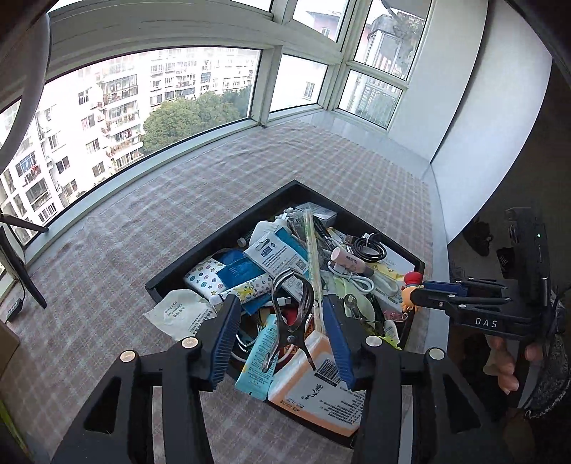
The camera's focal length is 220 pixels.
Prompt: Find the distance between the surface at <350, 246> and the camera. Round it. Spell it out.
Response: Fourteen inches.

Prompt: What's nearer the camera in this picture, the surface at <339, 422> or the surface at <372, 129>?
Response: The surface at <339, 422>.

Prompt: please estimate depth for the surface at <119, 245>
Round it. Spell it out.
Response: Twelve inches.

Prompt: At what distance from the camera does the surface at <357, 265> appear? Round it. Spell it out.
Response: Eleven inches.

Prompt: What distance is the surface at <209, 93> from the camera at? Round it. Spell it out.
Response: Twenty inches.

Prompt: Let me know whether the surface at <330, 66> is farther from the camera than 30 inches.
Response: Yes.

